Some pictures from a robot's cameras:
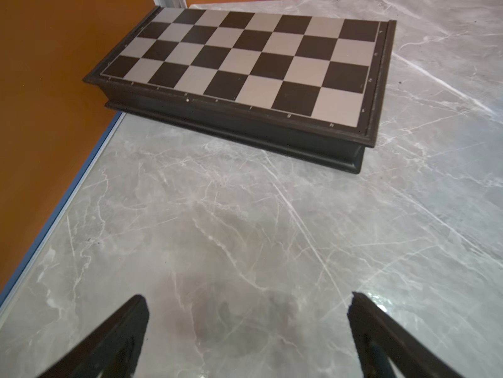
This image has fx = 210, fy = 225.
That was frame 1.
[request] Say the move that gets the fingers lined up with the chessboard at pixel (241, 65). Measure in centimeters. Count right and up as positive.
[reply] -0.8, +9.3
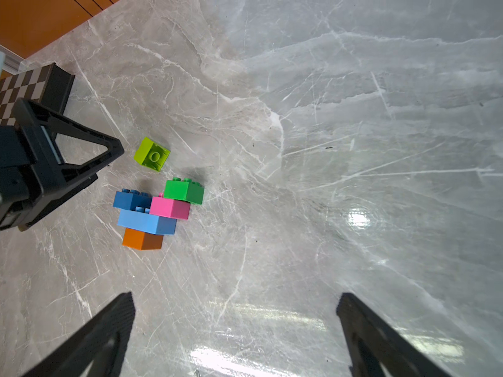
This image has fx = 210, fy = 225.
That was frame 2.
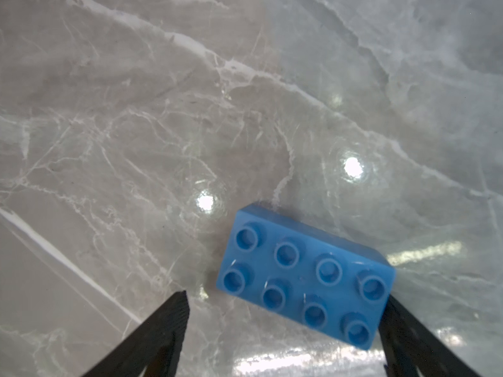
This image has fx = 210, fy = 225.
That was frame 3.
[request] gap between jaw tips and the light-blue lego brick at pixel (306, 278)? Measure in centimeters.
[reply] 2.2
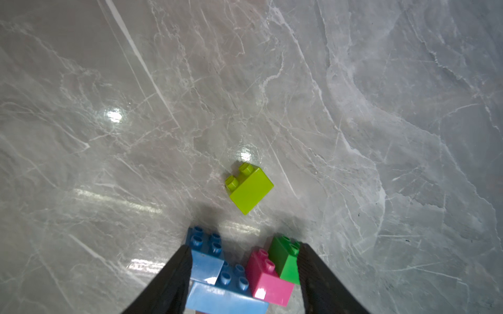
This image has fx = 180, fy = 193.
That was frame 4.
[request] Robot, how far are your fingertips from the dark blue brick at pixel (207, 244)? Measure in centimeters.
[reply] 6.1
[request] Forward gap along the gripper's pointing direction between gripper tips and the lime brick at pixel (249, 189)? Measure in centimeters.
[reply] 4.7
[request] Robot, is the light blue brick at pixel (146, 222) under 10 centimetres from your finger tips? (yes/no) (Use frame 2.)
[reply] no
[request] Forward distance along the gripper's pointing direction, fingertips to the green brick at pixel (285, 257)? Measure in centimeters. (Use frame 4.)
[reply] 3.2
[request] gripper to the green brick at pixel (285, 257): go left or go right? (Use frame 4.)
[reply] right
